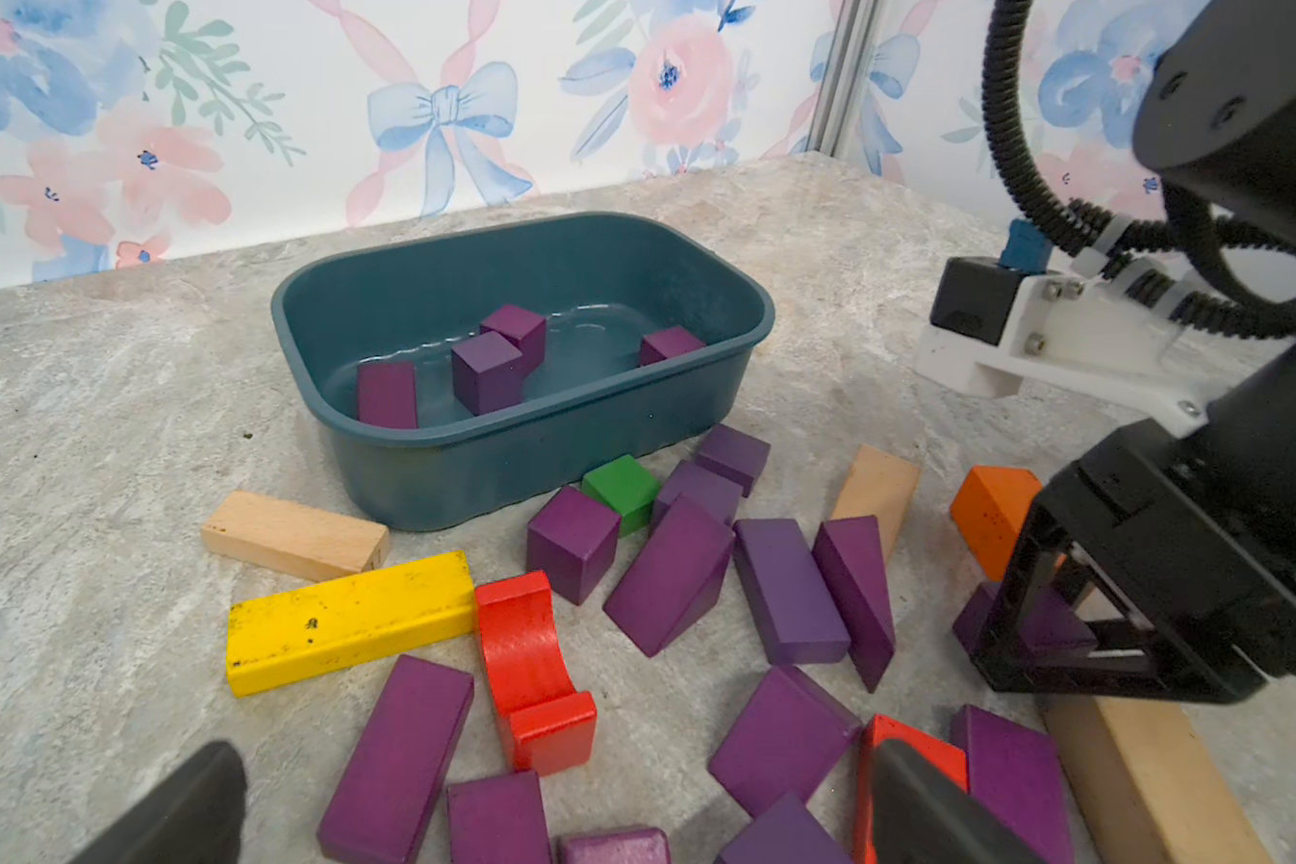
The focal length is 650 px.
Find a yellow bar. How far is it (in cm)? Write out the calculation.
Pixel: (364, 617)
Opposite edges: (336, 579), (358, 663)
Apparent span = √((358 - 336)² + (663 - 579)²) = 87 px
Physical span ≈ 3.1 cm
Distance from the camera = focal length · physical span / apparent span = 650 · 3.1 / 87 = 23.2 cm
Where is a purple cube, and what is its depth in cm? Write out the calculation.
Pixel: (794, 729)
Opposite edges: (738, 801), (822, 690)
Apparent span = √((822 - 738)² + (801 - 690)²) = 139 px
Physical span ≈ 4.4 cm
Distance from the camera = focal length · physical span / apparent span = 650 · 4.4 / 139 = 20.6 cm
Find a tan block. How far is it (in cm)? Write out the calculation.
Pixel: (287, 537)
Opposite edges: (209, 518), (383, 561)
Apparent span = √((383 - 209)² + (561 - 518)²) = 179 px
Physical span ≈ 7.8 cm
Distance from the camera = focal length · physical span / apparent span = 650 · 7.8 / 179 = 28.3 cm
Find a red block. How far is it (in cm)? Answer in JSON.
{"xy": [544, 713], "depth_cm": 20.6}
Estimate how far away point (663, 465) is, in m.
0.338
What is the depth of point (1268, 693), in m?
0.257
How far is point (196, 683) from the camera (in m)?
0.235
